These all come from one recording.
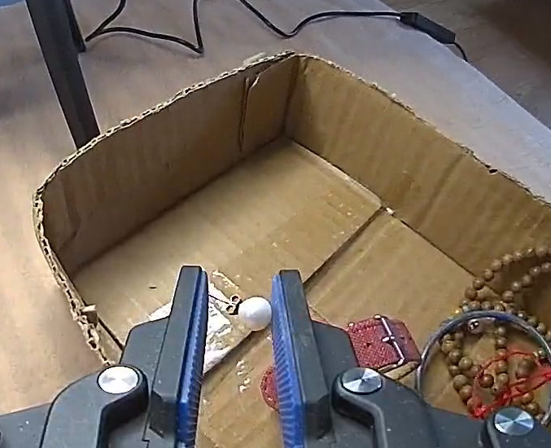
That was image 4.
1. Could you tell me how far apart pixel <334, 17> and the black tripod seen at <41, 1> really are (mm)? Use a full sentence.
The Euclidean distance from pixel <334, 17> to the black tripod seen at <41, 1> measures 271 millimeters.
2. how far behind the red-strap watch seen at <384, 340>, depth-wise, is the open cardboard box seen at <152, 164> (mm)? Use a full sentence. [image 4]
The extra depth of the open cardboard box seen at <152, 164> over the red-strap watch seen at <384, 340> is 62 millimeters.
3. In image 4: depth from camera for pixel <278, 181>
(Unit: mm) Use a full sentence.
Pixel <278, 181> appears at a camera distance of 274 millimeters.
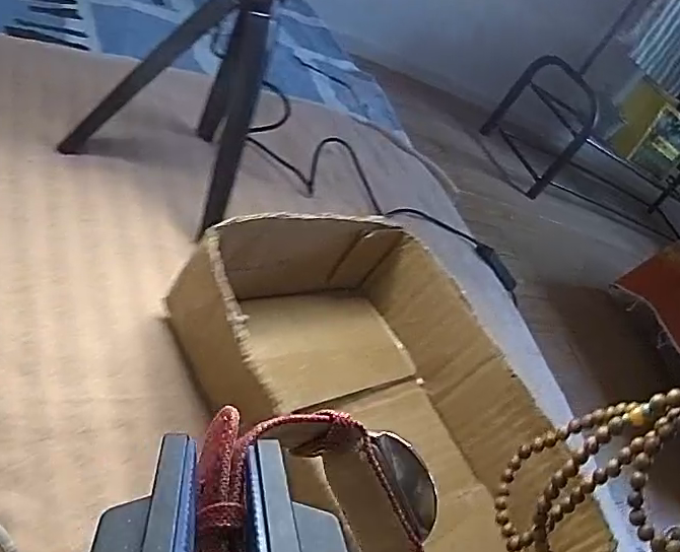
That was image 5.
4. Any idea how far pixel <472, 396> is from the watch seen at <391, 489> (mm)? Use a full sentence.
A straight line from pixel <472, 396> to the watch seen at <391, 489> would be 260 millimeters long.
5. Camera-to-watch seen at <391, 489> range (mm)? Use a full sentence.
From the lens, the watch seen at <391, 489> is about 137 millimeters away.
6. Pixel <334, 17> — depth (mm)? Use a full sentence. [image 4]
The distance from the camera to pixel <334, 17> is 409 millimeters.
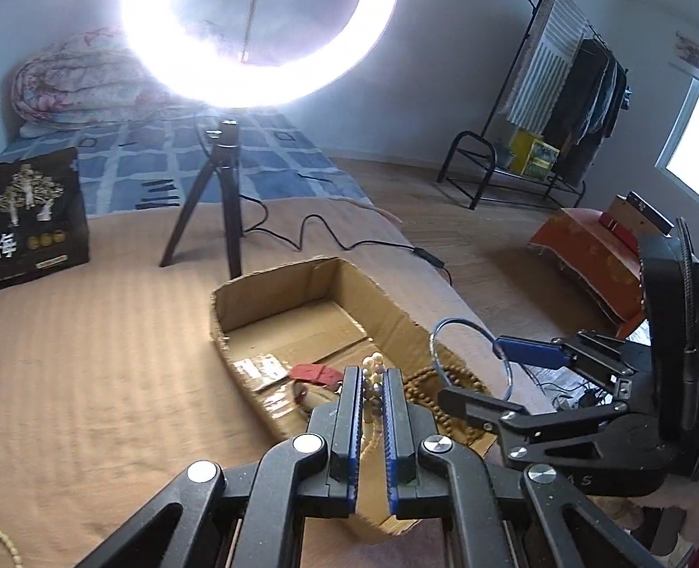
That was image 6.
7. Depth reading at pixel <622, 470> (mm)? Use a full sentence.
The depth at pixel <622, 470> is 87 millimeters.
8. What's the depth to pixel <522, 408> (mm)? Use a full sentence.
The distance between the lens and pixel <522, 408> is 146 millimeters.
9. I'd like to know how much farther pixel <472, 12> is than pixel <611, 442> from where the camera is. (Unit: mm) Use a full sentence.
The camera's distance to pixel <472, 12> is greater than its distance to pixel <611, 442> by 1299 millimeters.
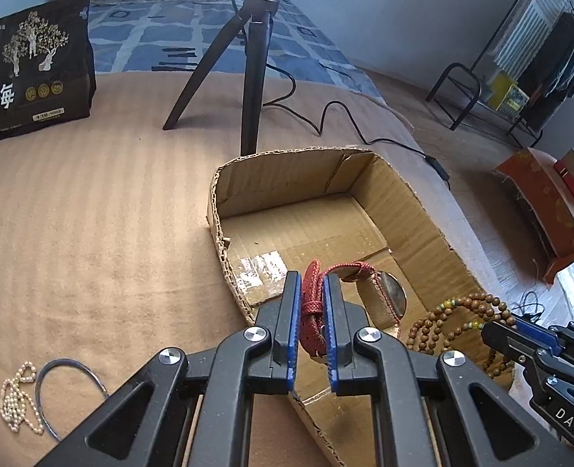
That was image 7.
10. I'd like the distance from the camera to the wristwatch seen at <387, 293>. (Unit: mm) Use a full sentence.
The estimated depth of the wristwatch seen at <387, 293> from the camera is 136 millimeters.
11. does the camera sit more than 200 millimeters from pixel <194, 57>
Yes
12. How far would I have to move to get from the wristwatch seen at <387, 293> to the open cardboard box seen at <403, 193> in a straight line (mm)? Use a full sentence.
The straight-line distance between the wristwatch seen at <387, 293> and the open cardboard box seen at <403, 193> is 136 millimeters.
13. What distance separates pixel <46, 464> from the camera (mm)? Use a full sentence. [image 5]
Pixel <46, 464> has a depth from the camera of 237 millimeters.
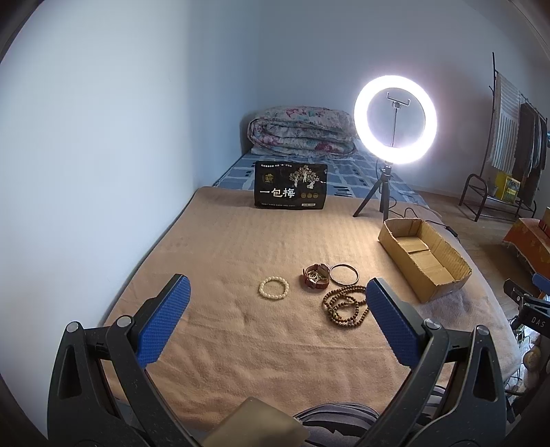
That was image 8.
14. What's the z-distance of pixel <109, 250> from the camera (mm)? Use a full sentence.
The distance from the camera to pixel <109, 250> is 346 millimeters.
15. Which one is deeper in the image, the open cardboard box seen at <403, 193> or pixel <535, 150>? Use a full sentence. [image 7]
Ranking pixel <535, 150> and the open cardboard box seen at <403, 193> by depth, the farther comes out as pixel <535, 150>.
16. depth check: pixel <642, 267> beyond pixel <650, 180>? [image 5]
No
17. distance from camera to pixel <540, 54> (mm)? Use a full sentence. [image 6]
Relative to the camera, pixel <540, 54> sits at a depth of 1330 millimeters.
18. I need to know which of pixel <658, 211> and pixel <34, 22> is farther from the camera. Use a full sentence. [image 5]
Between pixel <658, 211> and pixel <34, 22>, the more distant from the lens is pixel <658, 211>.
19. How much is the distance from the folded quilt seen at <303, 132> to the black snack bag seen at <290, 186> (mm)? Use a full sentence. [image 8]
The actual distance between the folded quilt seen at <303, 132> and the black snack bag seen at <290, 186> is close to 728 millimeters.
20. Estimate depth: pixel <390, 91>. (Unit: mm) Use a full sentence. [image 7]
Relative to the camera, pixel <390, 91> sits at a depth of 1410 millimeters.
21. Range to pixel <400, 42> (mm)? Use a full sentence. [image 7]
Along the camera's viewing axis, pixel <400, 42> is 1354 millimeters out.
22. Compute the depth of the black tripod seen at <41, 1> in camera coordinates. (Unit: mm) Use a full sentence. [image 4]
The image puts the black tripod seen at <41, 1> at a depth of 209 millimeters.
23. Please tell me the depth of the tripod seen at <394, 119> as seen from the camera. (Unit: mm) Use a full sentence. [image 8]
The range from the camera to the tripod seen at <394, 119> is 481 millimeters.
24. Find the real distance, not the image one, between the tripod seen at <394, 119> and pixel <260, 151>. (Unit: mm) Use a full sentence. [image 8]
In the real scene, the tripod seen at <394, 119> and pixel <260, 151> are separated by 948 millimeters, point to point.
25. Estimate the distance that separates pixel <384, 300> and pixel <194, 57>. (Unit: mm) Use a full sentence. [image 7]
The Euclidean distance from pixel <384, 300> to pixel <194, 57> measures 494 millimeters.
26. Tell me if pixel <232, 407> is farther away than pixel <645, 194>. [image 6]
No
